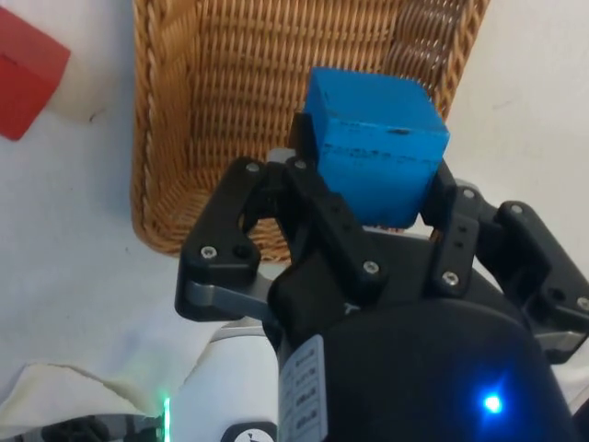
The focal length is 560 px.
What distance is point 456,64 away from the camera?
333 millimetres

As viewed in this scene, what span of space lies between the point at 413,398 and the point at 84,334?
1.583 feet

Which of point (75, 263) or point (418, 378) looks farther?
point (75, 263)

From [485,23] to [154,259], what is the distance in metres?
0.315

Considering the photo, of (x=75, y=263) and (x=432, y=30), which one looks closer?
(x=432, y=30)

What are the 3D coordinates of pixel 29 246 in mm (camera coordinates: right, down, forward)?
(-213, 12, 452)

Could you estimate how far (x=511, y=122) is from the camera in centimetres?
44.2

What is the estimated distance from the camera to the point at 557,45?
405 millimetres

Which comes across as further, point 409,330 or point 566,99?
point 566,99

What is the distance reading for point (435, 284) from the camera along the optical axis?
0.137 metres

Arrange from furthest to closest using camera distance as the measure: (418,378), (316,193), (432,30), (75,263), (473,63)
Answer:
(75,263)
(473,63)
(432,30)
(316,193)
(418,378)

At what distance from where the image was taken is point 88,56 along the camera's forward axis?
36.2 centimetres

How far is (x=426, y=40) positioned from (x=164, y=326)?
0.348m

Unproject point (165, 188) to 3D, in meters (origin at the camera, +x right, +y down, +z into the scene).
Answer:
(-0.090, -0.029, 0.385)

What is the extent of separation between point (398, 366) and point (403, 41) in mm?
299

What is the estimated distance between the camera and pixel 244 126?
394mm

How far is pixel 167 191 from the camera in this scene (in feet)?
1.285

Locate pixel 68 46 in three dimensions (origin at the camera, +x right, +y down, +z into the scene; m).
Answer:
(-0.144, -0.116, 0.356)

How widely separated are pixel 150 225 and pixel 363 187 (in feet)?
0.708

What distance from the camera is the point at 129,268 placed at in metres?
0.482

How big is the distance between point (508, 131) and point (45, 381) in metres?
0.485

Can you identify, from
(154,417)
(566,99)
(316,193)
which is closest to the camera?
(316,193)

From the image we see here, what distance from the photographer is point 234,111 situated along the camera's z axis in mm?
387
